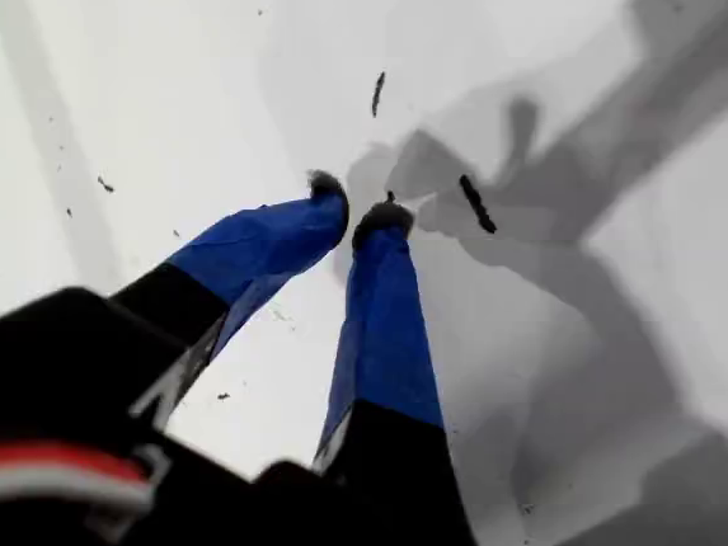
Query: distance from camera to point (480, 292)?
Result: 19.2 cm.
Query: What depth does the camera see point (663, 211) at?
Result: Its depth is about 15.6 cm.
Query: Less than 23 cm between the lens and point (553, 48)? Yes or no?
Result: Yes
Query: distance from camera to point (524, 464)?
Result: I'd say 19.4 cm.
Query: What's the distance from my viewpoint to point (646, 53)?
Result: The camera is 15.2 cm from point (646, 53).
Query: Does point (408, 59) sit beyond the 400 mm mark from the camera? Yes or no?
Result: No
